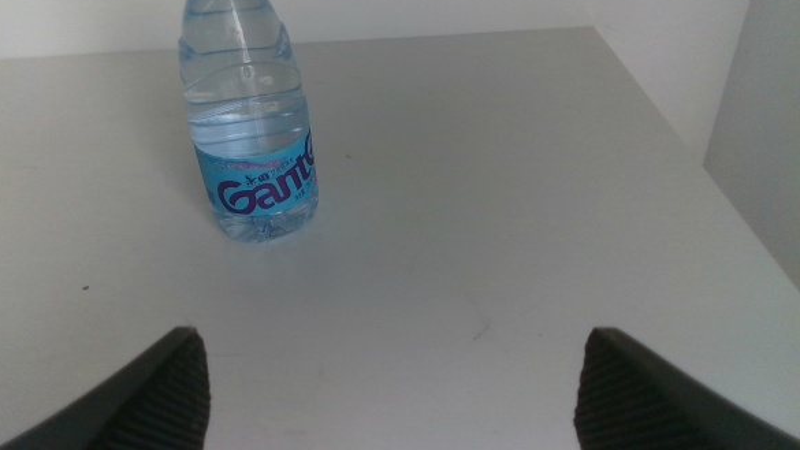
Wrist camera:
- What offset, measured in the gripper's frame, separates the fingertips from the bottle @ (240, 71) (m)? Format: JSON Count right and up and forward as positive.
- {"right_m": -0.069, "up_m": 0.028, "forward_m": 0.216}
